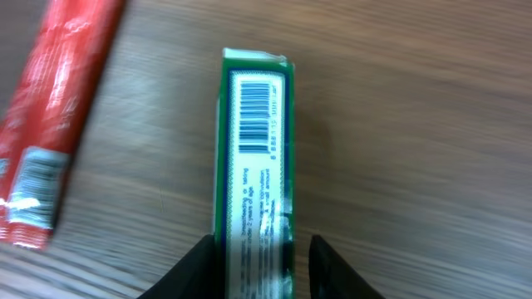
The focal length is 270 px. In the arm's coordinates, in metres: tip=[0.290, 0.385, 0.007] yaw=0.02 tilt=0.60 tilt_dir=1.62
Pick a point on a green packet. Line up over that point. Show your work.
Green packet: pixel (253, 179)
Going straight down, the gripper lands at: (262, 247)
Offset right in the image: about -0.002 m
Offset up in the image: about 0.022 m
Image right, in the arm's axes = (cos(yaw), sin(yaw)) = (cos(0.02), sin(0.02)) = (1.000, 0.020)
Image up, in the arm's axes = (-sin(yaw), cos(yaw)) = (-0.020, 1.000)
Move = offset right * image right + offset up * image up = -0.002 * (1.000, 0.020) + 0.022 * (-0.020, 1.000) = (-0.002, 0.022) m
Target = tip + move = (0.290, 0.385) + (-0.002, 0.022) = (0.288, 0.407) m
Distance to move = sqrt((-0.002)^2 + 0.022^2) = 0.022 m
Already lined up (within 0.02 m)? 0.022 >= 0.02, so no
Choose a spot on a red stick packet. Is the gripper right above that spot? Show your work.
Red stick packet: pixel (52, 99)
Going straight down, the gripper lands at: (262, 247)
Offset right in the image: about -0.093 m
Offset up in the image: about 0.059 m
Image right, in the arm's axes = (cos(yaw), sin(yaw)) = (cos(0.02), sin(0.02)) = (1.000, 0.020)
Image up, in the arm's axes = (-sin(yaw), cos(yaw)) = (-0.020, 1.000)
Move = offset right * image right + offset up * image up = -0.093 * (1.000, 0.020) + 0.059 * (-0.020, 1.000) = (-0.094, 0.057) m
Target = tip + move = (0.290, 0.385) + (-0.094, 0.057) = (0.196, 0.442) m
Distance to move = sqrt((-0.094)^2 + 0.057^2) = 0.110 m
Lined up (within 0.02 m)? 0.110 >= 0.02, so no
